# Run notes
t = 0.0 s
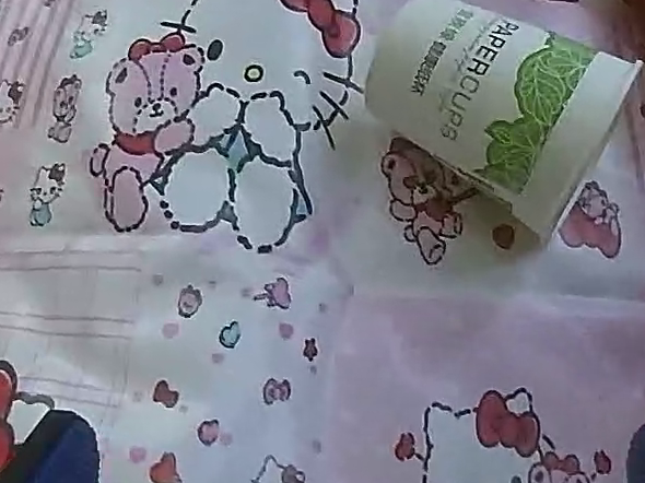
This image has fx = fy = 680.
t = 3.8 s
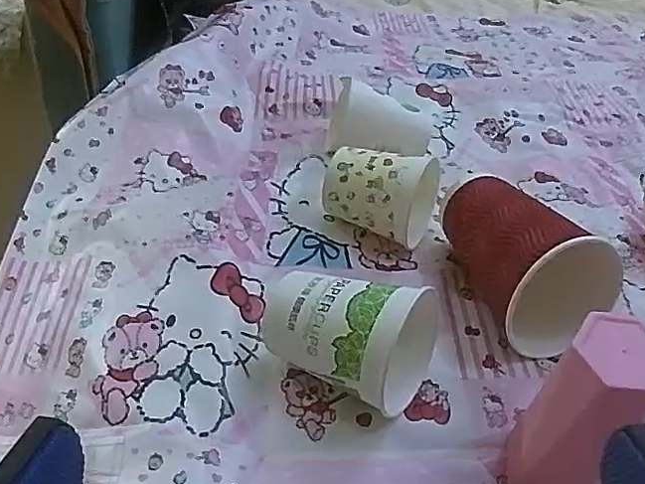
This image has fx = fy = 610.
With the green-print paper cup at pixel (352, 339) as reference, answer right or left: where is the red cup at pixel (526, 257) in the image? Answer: Right
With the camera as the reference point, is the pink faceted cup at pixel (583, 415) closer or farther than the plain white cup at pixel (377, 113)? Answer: Closer
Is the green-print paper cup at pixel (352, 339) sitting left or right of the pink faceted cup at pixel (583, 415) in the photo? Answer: Left
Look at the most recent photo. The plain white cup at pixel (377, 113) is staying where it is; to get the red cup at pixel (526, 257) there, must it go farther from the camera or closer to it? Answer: Farther
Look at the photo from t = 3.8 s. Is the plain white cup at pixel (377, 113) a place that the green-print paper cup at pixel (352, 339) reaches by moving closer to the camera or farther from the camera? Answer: Farther
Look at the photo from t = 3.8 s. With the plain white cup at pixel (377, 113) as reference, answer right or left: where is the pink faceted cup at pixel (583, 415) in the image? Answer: Right
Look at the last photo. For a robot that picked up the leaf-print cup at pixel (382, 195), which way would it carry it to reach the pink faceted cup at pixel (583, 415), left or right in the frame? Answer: Right
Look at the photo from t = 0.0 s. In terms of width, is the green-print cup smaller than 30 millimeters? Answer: No
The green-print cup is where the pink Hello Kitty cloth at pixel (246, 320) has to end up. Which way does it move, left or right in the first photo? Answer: Right
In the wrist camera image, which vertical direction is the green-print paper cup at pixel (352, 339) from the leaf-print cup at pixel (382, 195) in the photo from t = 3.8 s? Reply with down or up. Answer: Down
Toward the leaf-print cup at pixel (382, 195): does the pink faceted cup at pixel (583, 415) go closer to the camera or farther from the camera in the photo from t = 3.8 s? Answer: Farther
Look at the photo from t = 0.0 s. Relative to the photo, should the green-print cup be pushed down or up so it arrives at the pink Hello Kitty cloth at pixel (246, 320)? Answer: Down
